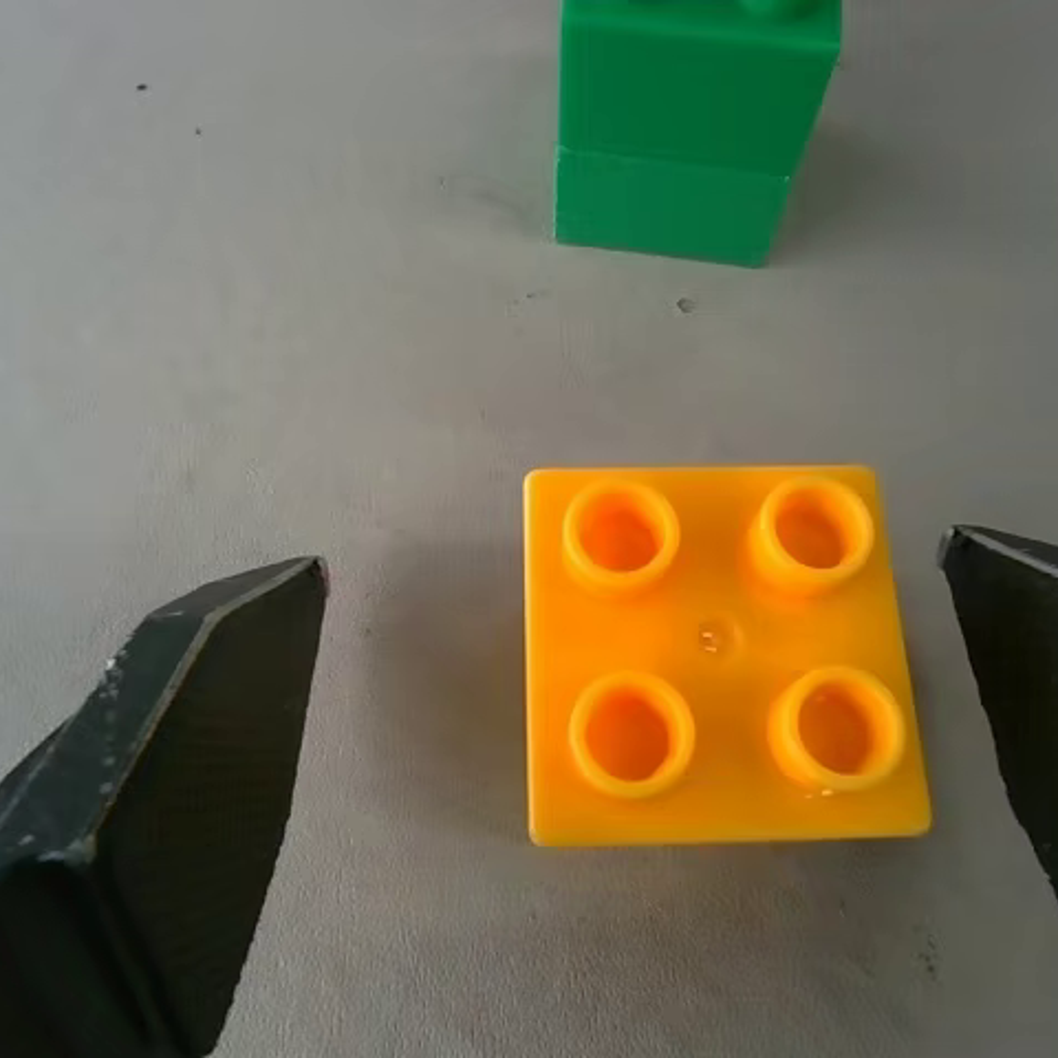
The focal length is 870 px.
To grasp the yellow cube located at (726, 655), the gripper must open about 38mm.
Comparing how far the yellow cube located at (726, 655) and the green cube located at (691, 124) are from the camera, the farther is the green cube.
